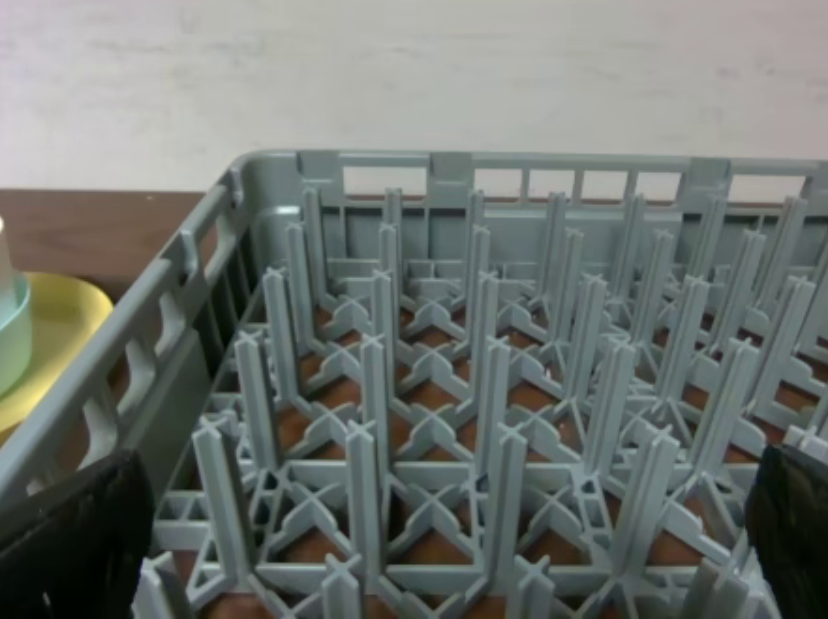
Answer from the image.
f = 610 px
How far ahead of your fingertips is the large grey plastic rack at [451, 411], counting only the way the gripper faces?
0.195 meters
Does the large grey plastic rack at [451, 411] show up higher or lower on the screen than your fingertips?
higher
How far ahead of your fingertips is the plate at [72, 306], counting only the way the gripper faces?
0.298 meters
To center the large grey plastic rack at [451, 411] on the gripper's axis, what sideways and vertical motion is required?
0.005 meters right, 0.129 meters down
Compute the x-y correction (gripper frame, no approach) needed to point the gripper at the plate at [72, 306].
0.255 meters left, 0.120 meters down
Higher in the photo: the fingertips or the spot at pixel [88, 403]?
the spot at pixel [88, 403]
